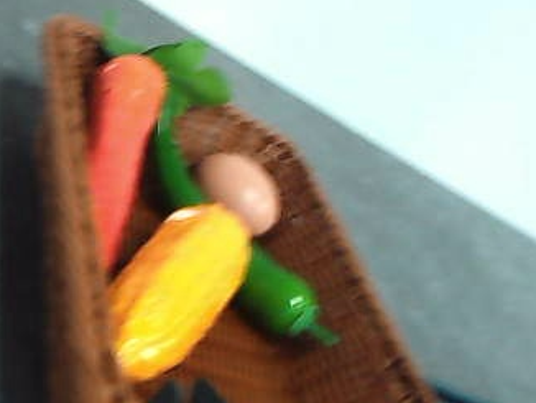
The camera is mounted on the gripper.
**Question:** If a spotlight sweeping sideways lit the corn at (x=178, y=293) first and then the green vegetable at (x=273, y=296), which way was it moving, left or right? Answer in JSON.
**Answer:** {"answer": "right"}

**Question:** If the image were flipped so that left becomes right, which side of the corn at (x=178, y=293) would the green vegetable at (x=273, y=296) be on, right or left? Answer in JSON.
**Answer:** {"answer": "left"}

